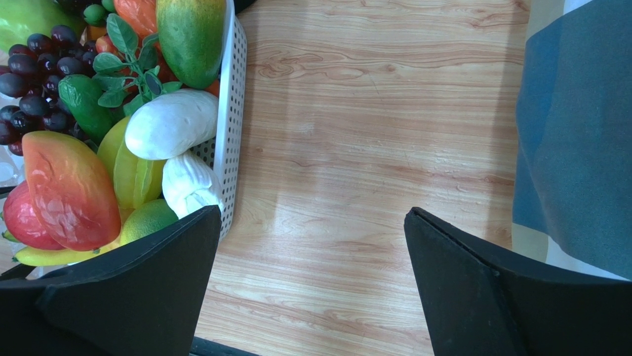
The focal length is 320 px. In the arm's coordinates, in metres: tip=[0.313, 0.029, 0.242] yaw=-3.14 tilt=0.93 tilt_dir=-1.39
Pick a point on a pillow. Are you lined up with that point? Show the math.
Pillow: pixel (578, 126)
Spot straight below the gripper: (359, 197)
Error right in the image ≈ 0.155 m
Error up in the image ≈ 0.050 m
Image right, in the arm's axes = (cos(yaw), sin(yaw)) = (cos(-3.14), sin(-3.14)) = (-1.000, -0.002)
Image up, in the arm's axes = (-sin(yaw), cos(yaw)) = (0.002, -1.000)
Move = error right × image right + error up × image up = 0.155 × (-1.000, -0.002) + 0.050 × (0.002, -1.000) = (-0.155, -0.050) m
New position = tip + move = (0.313, 0.029) + (-0.155, -0.050) = (0.158, -0.021) m
Length of the move = √((-0.155)² + (-0.050)²) = 0.163 m
Lined up (within 0.02 m)? 0.163 ≥ 0.02, so no
